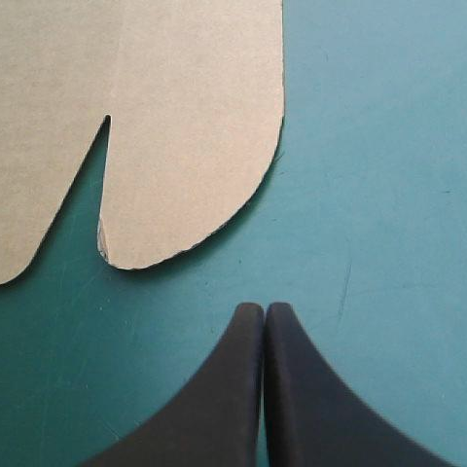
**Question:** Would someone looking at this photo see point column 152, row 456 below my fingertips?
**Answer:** yes

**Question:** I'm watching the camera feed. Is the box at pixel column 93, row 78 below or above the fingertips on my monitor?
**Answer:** above

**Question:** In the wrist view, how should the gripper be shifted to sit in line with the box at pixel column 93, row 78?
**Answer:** left: 99 mm, up: 45 mm

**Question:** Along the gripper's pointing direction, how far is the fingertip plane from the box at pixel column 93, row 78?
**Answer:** 193 mm

